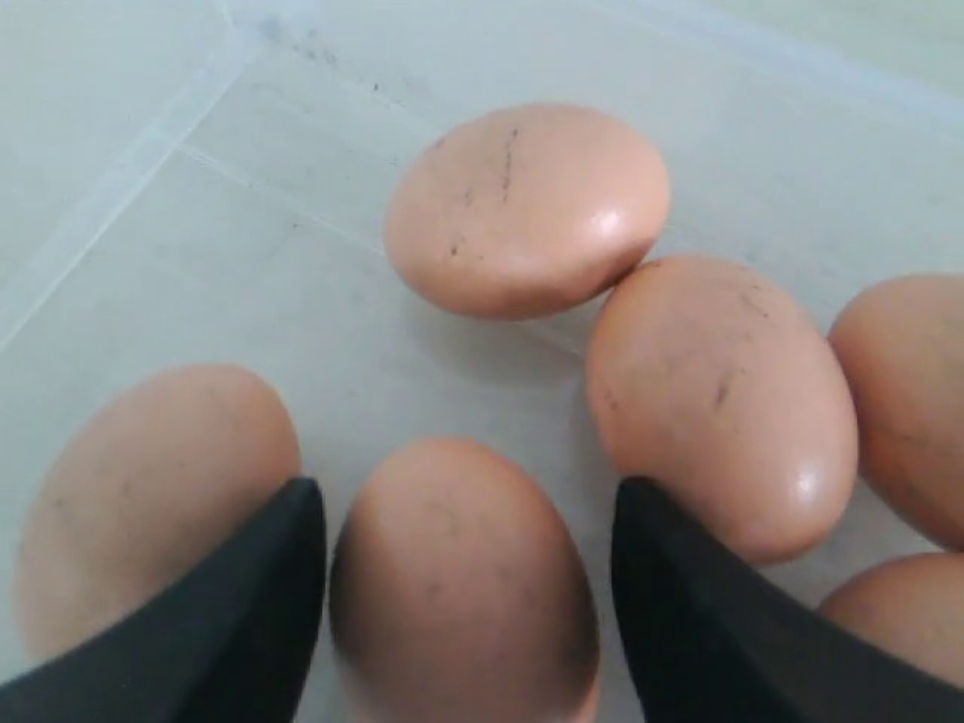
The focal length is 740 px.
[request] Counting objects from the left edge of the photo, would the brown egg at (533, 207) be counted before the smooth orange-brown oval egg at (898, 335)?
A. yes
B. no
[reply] A.
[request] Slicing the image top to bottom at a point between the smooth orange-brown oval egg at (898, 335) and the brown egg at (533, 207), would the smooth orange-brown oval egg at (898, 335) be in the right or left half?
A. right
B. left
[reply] A.
